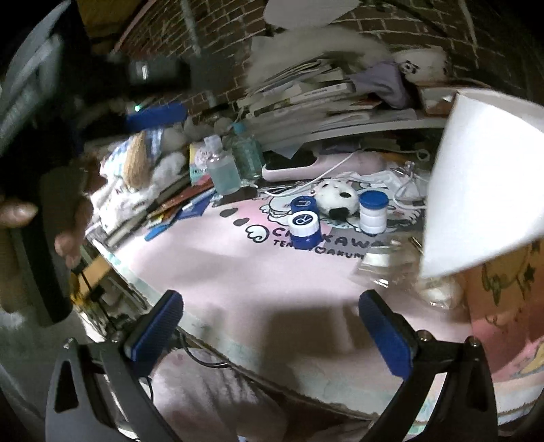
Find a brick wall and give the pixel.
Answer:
(401, 20)

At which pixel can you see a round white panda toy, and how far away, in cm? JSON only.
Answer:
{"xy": [336, 197], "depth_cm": 21.7}

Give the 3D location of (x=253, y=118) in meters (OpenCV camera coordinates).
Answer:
(-0.041, -0.255, 0.428)

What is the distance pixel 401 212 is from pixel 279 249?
14.7 centimetres

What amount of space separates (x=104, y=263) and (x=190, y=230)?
1.244 m

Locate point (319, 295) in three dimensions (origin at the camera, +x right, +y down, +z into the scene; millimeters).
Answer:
(38, 52, 156)

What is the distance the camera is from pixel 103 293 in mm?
1203

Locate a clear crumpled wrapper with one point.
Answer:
(390, 265)

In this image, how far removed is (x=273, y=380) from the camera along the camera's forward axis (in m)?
0.109

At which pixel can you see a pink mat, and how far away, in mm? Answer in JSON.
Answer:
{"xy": [237, 268], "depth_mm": 207}

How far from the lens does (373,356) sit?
0.339ft

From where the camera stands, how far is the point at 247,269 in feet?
0.661

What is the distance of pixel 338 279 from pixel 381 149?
0.928ft

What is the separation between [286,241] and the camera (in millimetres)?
221

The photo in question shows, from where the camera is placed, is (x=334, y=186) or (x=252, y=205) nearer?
(x=334, y=186)

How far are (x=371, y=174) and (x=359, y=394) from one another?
281 millimetres

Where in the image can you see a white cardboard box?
(482,190)

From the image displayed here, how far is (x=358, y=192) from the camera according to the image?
265mm

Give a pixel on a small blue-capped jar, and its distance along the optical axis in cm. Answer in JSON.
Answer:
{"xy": [373, 211], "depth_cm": 17.6}

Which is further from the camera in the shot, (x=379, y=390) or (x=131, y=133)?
(x=131, y=133)

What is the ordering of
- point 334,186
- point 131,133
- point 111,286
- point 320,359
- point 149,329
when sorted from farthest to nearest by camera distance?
point 111,286 → point 334,186 → point 131,133 → point 320,359 → point 149,329

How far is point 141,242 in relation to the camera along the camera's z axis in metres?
0.310

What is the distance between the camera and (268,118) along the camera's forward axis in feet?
1.177
